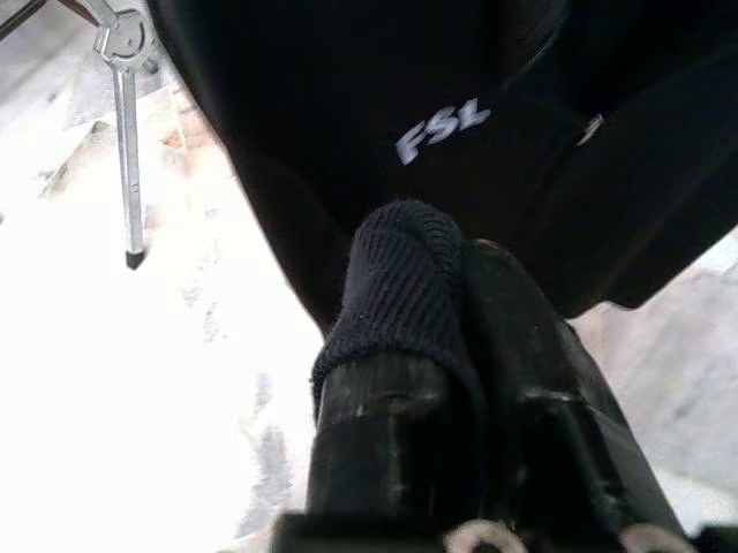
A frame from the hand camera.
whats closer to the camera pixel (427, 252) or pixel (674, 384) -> I'd say pixel (427, 252).
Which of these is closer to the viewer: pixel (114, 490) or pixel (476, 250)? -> It looks like pixel (476, 250) is nearer.
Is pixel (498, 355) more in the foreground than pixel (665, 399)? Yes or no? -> Yes.
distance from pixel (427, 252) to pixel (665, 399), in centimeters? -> Looks like 80.3 centimeters.
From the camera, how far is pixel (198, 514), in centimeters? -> Depth: 67.0 centimeters.
